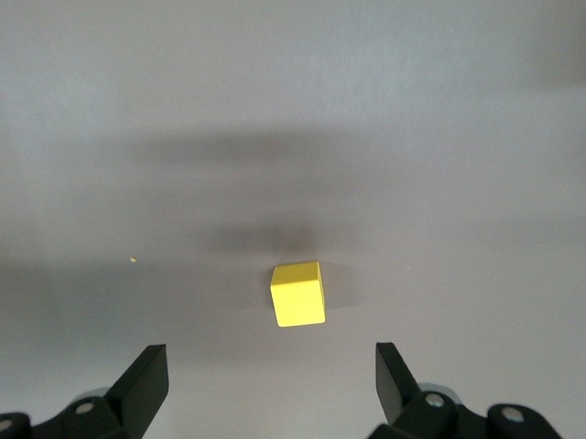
Exercise: find the lateral displacement from the fingertips to the yellow block. Give it in centimetres.
Answer:
right: 1.5 centimeters
Is the yellow block beyond where the jaws end up after a 30 centimeters advance along their pointing direction?
Answer:
no
